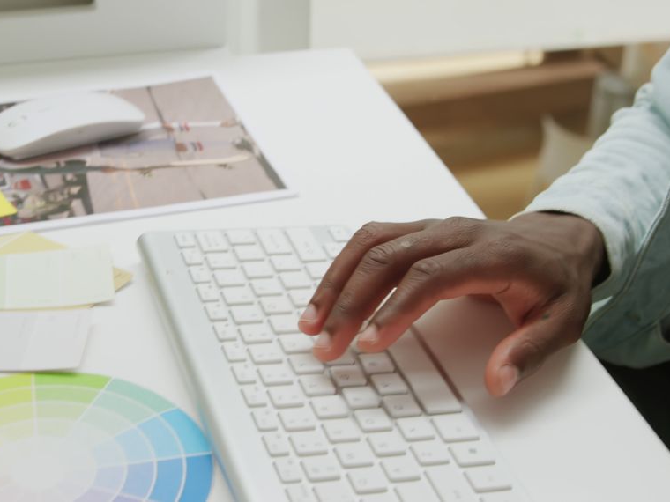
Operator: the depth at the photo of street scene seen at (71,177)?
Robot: Somewhere near 96.8 cm.
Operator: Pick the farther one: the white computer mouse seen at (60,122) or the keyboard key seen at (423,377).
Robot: The white computer mouse lies farther out.
